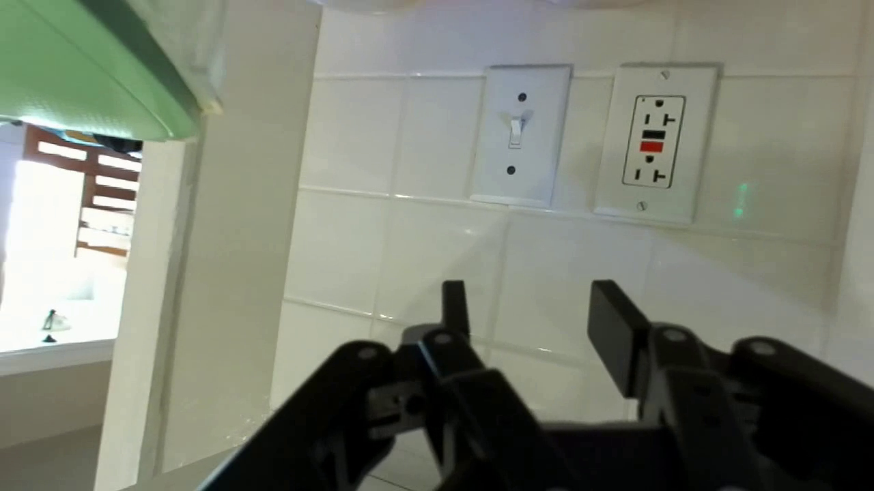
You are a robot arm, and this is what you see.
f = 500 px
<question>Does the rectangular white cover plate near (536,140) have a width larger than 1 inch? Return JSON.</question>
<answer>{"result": true}</answer>
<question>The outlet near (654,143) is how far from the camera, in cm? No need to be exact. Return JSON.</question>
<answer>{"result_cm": 37}</answer>
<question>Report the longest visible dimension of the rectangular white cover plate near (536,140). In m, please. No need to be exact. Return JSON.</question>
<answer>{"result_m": 0.11}</answer>
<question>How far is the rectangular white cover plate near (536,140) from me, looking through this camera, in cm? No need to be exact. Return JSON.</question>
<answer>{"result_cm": 40}</answer>
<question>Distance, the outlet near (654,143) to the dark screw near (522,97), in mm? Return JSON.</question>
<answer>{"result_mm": 110}</answer>
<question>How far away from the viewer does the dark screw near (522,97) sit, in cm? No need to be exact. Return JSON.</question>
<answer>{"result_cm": 41}</answer>
